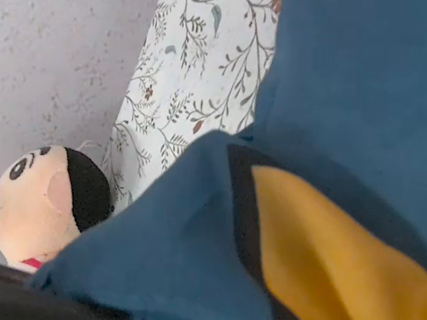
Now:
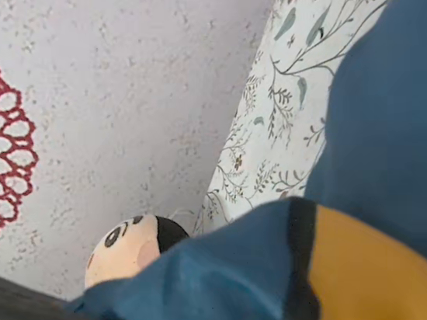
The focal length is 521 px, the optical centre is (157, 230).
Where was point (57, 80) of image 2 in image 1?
out of view
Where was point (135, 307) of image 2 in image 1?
moved
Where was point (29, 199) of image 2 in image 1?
out of view
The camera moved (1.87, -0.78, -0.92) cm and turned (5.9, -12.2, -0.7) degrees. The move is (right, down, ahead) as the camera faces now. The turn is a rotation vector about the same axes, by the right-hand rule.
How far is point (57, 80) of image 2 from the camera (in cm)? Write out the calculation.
Match in image 1: out of view, so can't triangulate
Depth by eye ~ 53.9 cm
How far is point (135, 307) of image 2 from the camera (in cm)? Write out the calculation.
Match in image 1: it moved, so can't triangulate
Depth by eye ~ 9.0 cm
